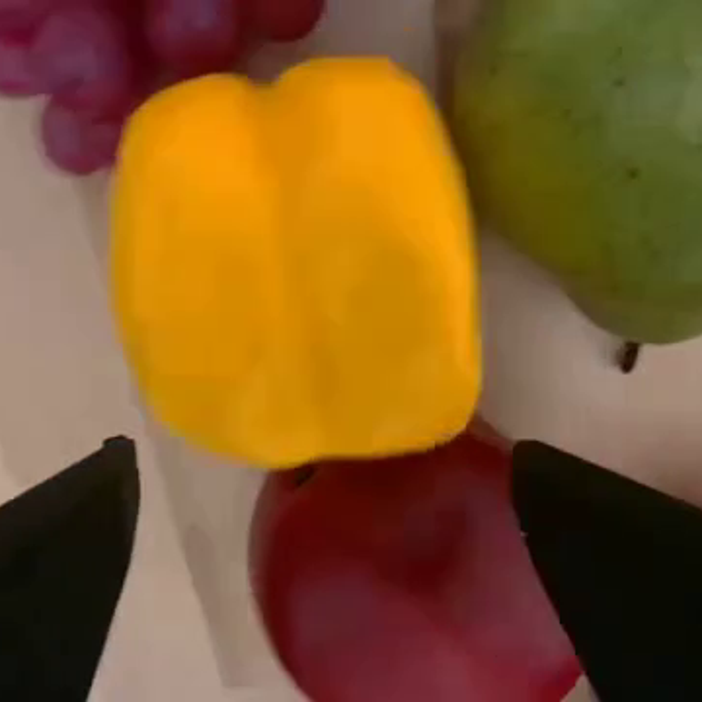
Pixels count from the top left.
Q1. If a robot told to pick up whichever of the fruit located at (679, 137) or the yellow pepper located at (293, 266) is on the right grabbed the wrong one, which did it grab?
A) the fruit
B) the yellow pepper
A1. B) the yellow pepper

Q2. If a plate must go to the right of both the yellow pepper located at (293, 266) and the fruit located at (679, 137) in the image, which one must it go beside, the fruit located at (679, 137) or the yellow pepper located at (293, 266)?
A) the fruit
B) the yellow pepper
A2. A) the fruit

